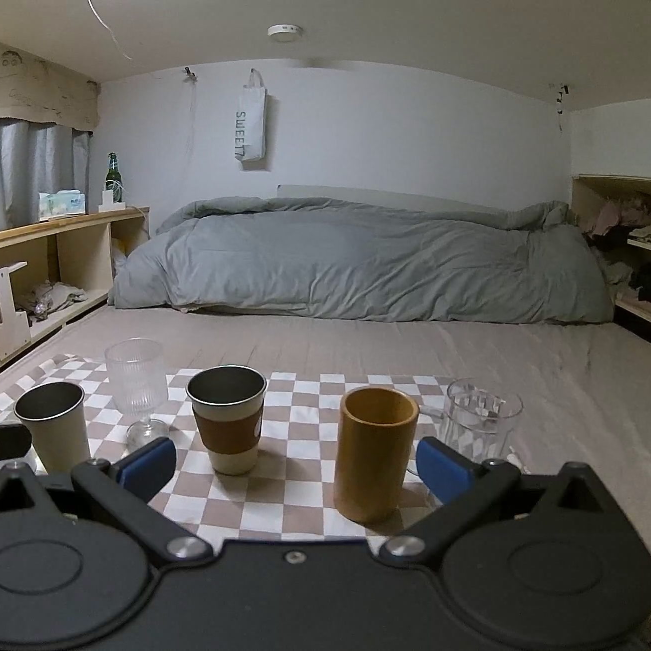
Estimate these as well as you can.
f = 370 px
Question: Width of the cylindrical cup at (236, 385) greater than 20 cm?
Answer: No

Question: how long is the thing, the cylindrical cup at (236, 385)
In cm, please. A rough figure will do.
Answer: 12

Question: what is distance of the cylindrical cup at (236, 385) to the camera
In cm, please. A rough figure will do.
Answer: 41

